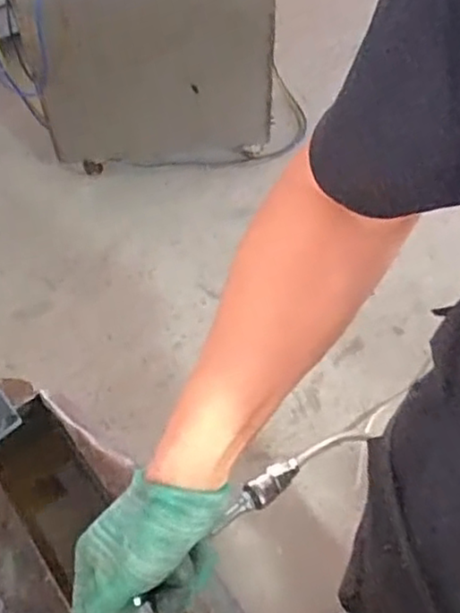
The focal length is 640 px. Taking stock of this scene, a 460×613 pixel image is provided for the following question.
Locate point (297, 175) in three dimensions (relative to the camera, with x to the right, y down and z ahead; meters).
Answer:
(0.046, -0.089, 0.437)

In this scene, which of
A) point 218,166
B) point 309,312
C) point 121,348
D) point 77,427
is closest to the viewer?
point 309,312

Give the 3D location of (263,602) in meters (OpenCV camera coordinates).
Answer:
(0.059, 0.566, 1.364)

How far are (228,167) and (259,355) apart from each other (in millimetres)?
1544

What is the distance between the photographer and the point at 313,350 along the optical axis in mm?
464

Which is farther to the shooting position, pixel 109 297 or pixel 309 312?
pixel 109 297

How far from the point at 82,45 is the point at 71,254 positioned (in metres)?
0.611

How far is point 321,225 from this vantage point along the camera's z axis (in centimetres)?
42.7

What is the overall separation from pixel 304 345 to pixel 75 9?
1.251 meters

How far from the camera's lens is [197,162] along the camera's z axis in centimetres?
191.7

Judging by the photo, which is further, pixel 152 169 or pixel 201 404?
pixel 152 169

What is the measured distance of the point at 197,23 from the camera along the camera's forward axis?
1532 mm

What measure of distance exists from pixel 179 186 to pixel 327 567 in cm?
107.5

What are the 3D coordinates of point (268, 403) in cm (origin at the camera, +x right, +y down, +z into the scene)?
(2.6, 6.6, 46.8)

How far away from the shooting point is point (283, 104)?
1829 millimetres

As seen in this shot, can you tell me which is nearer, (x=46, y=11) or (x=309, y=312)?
(x=309, y=312)

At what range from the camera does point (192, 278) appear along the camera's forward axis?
1.747 meters

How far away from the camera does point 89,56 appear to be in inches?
60.14

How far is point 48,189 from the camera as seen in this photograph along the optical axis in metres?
1.902

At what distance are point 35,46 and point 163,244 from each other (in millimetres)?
638

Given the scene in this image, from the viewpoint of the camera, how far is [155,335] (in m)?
1.681

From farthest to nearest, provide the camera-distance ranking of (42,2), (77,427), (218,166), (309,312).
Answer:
(218,166), (42,2), (77,427), (309,312)

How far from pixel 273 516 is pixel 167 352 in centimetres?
45.9
